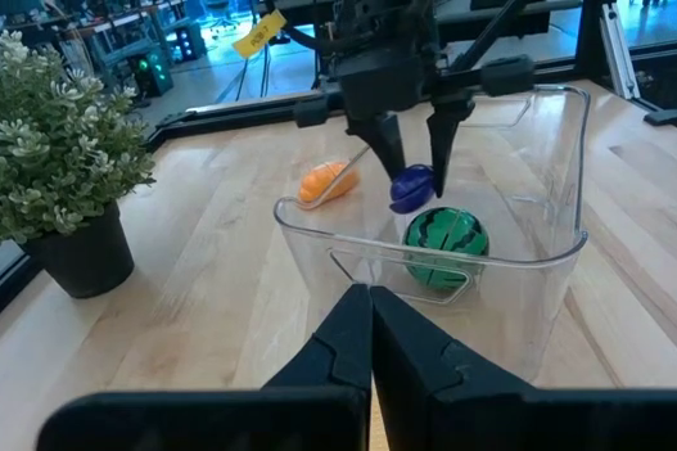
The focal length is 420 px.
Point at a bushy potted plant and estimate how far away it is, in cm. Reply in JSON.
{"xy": [36, 156], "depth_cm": 28.2}
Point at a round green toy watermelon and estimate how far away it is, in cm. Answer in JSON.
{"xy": [447, 230], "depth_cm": 30.4}
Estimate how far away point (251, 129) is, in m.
0.731
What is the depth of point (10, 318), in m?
0.387
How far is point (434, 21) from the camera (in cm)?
29.7
